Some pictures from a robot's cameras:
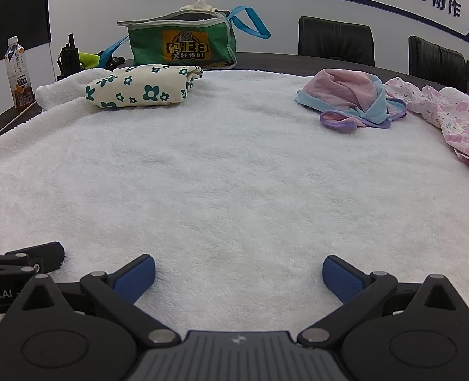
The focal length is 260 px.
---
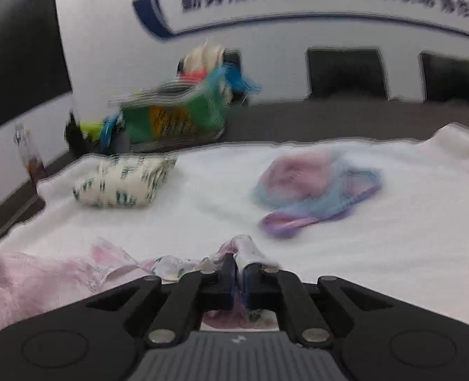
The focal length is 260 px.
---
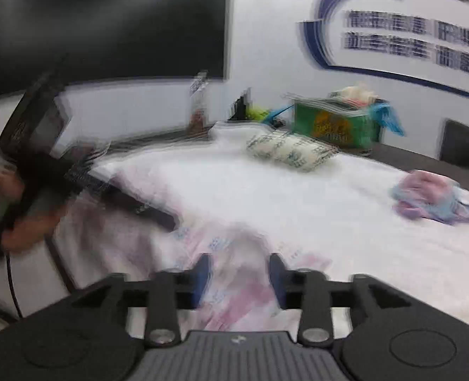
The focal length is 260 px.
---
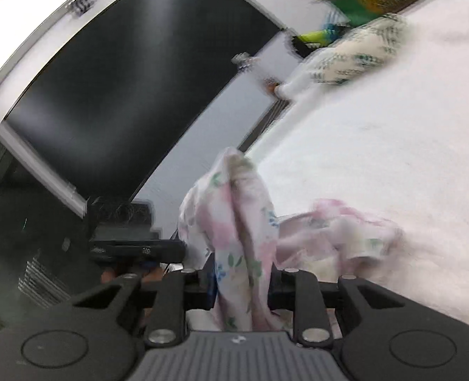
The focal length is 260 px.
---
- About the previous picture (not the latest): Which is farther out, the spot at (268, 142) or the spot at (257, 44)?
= spot at (257, 44)
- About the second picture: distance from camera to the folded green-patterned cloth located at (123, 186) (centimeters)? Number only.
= 39.3
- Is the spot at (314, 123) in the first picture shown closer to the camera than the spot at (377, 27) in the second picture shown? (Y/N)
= Y.
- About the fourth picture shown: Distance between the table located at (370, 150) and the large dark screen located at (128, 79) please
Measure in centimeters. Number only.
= 206.2
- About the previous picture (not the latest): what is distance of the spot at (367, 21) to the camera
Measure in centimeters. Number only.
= 196.9
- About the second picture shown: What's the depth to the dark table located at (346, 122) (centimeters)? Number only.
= 62.4
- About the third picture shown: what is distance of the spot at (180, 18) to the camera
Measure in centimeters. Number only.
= 198.6
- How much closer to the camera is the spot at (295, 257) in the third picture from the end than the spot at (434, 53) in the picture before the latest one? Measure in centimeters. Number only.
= 137.9
